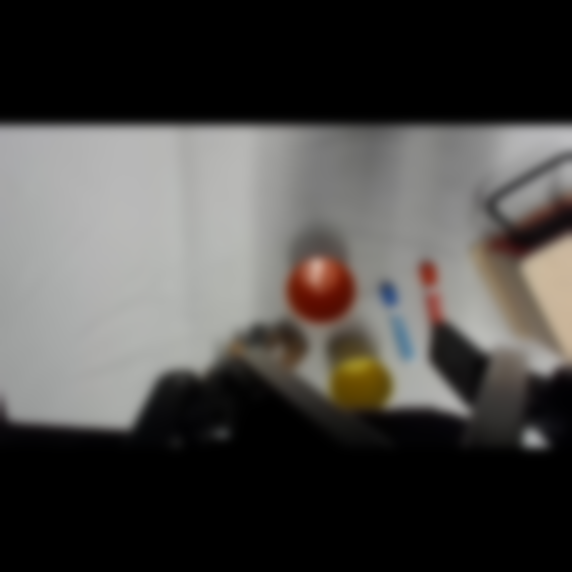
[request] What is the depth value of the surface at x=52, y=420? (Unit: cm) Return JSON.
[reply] {"value_cm": 51.0}
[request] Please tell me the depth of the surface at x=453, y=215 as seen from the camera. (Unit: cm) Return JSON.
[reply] {"value_cm": 39.6}
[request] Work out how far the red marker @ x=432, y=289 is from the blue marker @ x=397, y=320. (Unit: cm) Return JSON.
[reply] {"value_cm": 6.1}
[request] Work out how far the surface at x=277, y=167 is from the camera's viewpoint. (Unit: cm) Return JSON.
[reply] {"value_cm": 39.4}
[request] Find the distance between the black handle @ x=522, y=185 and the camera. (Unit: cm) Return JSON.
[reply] {"value_cm": 35.0}
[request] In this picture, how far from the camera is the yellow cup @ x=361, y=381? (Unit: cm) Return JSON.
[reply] {"value_cm": 43.0}
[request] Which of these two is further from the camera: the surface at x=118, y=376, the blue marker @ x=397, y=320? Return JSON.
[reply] {"value": "surface at x=118, y=376"}
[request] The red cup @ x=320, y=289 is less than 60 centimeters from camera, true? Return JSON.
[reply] {"value": true}
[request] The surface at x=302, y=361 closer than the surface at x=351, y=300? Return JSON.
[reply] {"value": false}
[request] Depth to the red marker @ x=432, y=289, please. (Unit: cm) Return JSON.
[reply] {"value_cm": 40.7}
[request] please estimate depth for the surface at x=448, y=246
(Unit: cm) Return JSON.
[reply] {"value_cm": 40.5}
